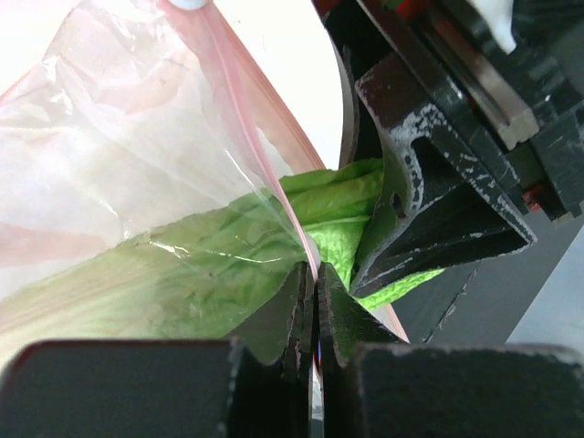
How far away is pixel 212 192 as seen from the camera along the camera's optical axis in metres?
0.284

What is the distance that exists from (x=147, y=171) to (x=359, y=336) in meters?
0.247

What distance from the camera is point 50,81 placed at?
0.912ft

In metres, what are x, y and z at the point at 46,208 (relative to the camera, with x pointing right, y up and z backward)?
(-0.171, 0.007, -0.283)

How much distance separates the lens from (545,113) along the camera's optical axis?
0.078 m

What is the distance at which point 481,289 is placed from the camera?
343 mm

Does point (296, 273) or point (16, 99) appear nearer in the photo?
point (296, 273)

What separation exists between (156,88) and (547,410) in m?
0.300

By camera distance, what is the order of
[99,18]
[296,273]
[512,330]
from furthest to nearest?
[512,330] → [99,18] → [296,273]

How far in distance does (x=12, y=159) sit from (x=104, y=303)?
115mm

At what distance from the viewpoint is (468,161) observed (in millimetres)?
93

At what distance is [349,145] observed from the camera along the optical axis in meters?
0.161

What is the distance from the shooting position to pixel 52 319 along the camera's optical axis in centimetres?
28.5

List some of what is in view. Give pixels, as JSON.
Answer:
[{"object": "cabbage", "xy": [202, 274]}, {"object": "zipper", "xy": [239, 109]}]

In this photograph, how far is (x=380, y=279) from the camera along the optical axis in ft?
0.571

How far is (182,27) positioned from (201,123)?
69mm

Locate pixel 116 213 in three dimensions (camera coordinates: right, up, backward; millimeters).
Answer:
(-127, 3, -291)

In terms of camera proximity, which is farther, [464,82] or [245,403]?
[464,82]
